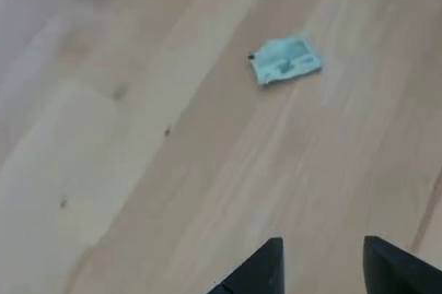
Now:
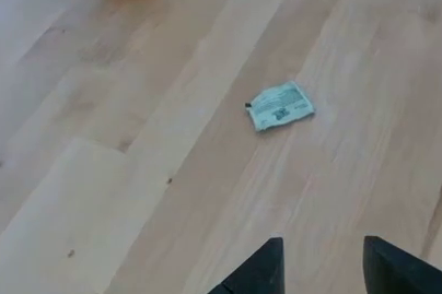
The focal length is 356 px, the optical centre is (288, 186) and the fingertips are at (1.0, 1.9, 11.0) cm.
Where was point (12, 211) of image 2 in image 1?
[0, 158]
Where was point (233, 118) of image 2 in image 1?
[235, 69]
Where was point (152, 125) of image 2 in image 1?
[150, 73]
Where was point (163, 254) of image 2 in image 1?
[160, 207]
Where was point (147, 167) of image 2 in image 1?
[143, 118]
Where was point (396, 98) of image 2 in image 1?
[407, 57]
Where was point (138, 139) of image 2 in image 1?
[134, 88]
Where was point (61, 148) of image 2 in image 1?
[53, 93]
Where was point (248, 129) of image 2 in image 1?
[251, 82]
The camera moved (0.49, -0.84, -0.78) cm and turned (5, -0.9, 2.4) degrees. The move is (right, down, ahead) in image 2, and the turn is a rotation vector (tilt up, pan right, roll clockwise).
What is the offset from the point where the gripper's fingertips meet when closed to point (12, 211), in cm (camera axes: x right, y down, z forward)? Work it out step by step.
Match in image 1: (0, 158)
Lens distortion: small, but there's too little parallax to triangulate reliably
Estimated depth ≈ 26.2 cm
Right of the camera ≈ -20.6 cm
Down from the camera ≈ 1.9 cm
From the fingertips = (right, down, depth) − fingertips = (-20.6, 1.9, 26.2) − (1.0, 1.9, 11.0) = (-21.6, 0.0, 15.2) cm
If I closed now, would that point be between the fingertips? no
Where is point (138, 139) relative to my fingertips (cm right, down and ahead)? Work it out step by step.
Match in image 1: (134, 88)
Lens distortion: small
Corrected for the turn = (134, 88) rotated by (-5, 0.9, -2.4) degrees = (140, 127)
Disparity in y = 127 − 139 = -12 px
Pixels from centre = 127 − 186 = -59 px
Depth = (focal length × move down − pixels from centre × move ahead) / disparity = (356 × (-0.84) − (-59) × (-0.78)) / (-12) = (-299.04 − 46.02) / (-12) = -345.06 / (-12) = 28.8 cm
Right of the camera = (x − centre x) × depth / focal length = (138 − 288) × 28.8 / 356 = -12.1 cm
Down from the camera = (y − centre y) × depth / focal length = (139 − 186) × 28.8 / 356 = -3.8 cm
From the fingertips = (right, down, depth) − fingertips = (-12.1, -3.8, 28.8) − (1.0, 1.9, 11.0) = (-13.1, -5.7, 17.8) cm
If I closed now, would that point be between the fingertips? no
